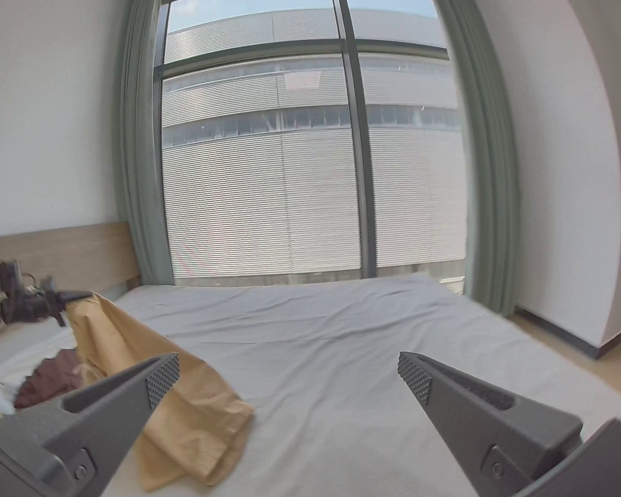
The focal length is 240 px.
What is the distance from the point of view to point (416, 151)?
1.446 metres

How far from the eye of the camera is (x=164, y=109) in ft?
4.661

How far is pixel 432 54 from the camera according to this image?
134.0cm

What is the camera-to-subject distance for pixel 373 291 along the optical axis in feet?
4.070

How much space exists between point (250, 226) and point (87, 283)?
107.4 centimetres

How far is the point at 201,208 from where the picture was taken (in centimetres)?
153.2

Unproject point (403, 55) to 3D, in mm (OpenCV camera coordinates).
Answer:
(717, -1396, 1366)

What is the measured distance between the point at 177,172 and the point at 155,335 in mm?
1454

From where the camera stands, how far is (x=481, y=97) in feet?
4.071

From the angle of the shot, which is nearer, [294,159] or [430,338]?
[430,338]

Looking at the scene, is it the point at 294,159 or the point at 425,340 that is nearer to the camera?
the point at 425,340

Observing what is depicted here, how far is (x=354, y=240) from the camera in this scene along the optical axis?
1628mm

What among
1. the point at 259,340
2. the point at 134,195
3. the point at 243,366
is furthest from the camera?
the point at 134,195

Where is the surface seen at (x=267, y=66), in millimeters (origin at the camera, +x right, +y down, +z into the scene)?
(-292, -1317, 1414)

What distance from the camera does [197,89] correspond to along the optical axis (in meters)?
1.410

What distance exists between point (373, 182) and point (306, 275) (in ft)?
2.506

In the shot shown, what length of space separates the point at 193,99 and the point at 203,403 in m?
1.862

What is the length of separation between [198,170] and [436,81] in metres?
1.852

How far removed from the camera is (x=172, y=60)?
1.345m

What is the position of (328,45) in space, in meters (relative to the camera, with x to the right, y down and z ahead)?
(0.166, -1.447, 1.358)

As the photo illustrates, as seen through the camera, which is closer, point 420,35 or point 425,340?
point 425,340

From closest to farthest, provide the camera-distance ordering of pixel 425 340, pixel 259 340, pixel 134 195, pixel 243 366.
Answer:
pixel 243 366
pixel 425 340
pixel 259 340
pixel 134 195

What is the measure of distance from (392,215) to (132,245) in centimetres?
179.3
